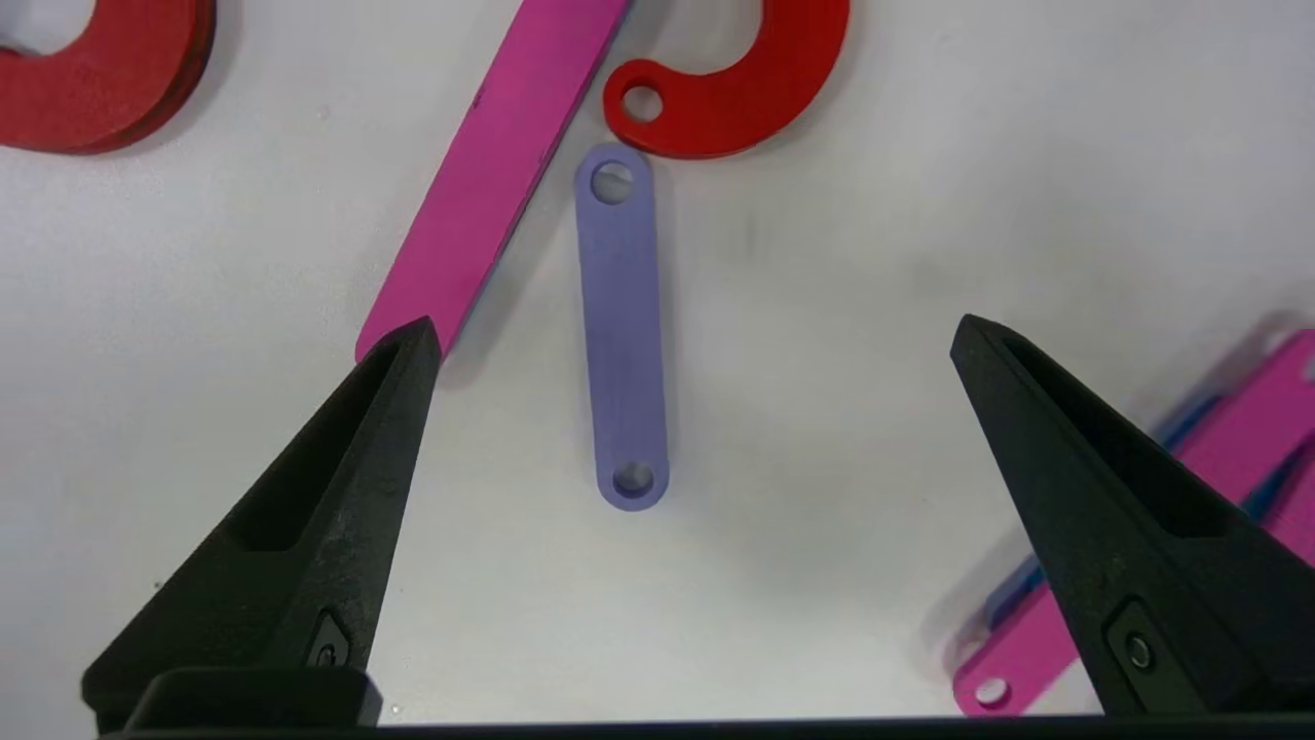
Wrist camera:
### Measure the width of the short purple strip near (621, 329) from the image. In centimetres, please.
approximately 1.9 centimetres

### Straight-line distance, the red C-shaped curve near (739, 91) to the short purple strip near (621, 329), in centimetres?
approximately 6.1 centimetres

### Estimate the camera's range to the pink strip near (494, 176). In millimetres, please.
approximately 150 millimetres

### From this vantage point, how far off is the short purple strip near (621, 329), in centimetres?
approximately 16.1 centimetres

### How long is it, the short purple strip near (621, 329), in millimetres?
approximately 89 millimetres

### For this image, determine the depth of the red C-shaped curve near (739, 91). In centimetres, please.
approximately 15.2 centimetres

